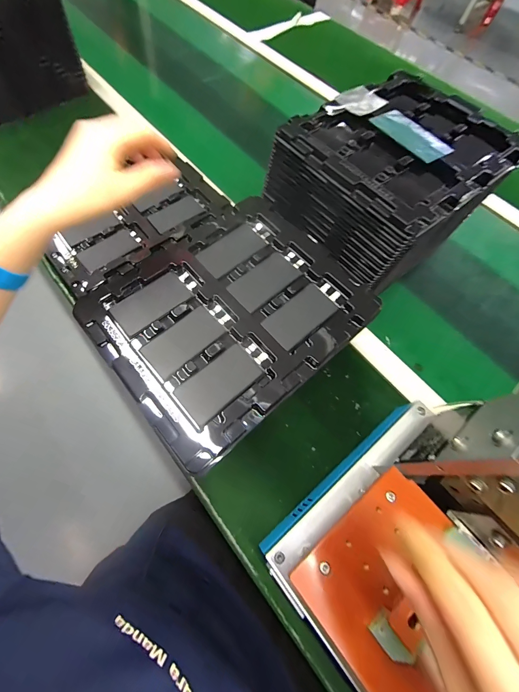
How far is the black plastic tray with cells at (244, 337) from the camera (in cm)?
33.5
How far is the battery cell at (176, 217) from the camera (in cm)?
48.8
